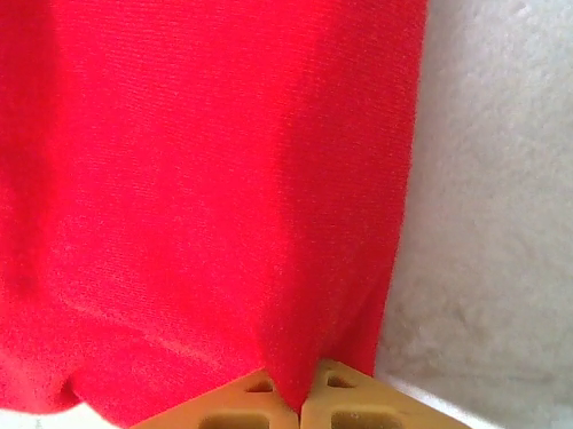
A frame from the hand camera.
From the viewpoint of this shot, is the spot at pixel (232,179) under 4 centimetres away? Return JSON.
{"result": false}
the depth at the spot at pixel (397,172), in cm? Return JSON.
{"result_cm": 8.3}
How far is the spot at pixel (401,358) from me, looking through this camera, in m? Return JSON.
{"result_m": 0.096}
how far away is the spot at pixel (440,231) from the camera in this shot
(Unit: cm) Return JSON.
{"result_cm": 8.5}
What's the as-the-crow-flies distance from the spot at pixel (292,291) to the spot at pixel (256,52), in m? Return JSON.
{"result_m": 0.046}
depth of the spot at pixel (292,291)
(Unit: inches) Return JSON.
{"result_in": 3.5}
